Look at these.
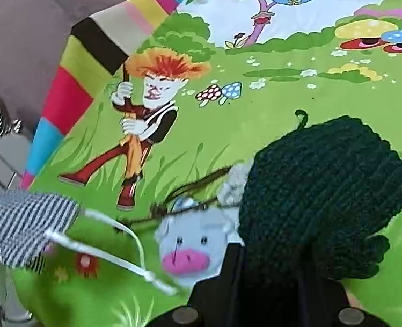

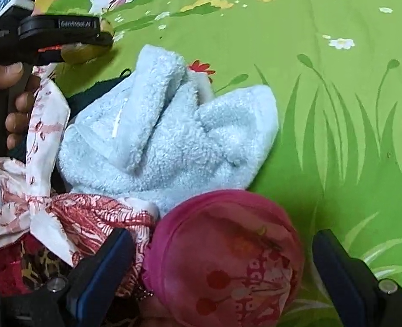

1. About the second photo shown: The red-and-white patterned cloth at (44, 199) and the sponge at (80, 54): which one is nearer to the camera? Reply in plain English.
The closer one is the red-and-white patterned cloth.
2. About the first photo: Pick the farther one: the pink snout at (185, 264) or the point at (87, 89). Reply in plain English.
The point at (87, 89) is the farther one.
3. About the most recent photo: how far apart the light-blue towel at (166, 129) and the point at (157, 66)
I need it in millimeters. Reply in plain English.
Around 37 mm, point to point.
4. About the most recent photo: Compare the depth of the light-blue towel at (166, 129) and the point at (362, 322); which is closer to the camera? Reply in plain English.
The nearer one is the point at (362, 322).
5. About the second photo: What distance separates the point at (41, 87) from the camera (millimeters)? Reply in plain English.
170 mm, roughly.
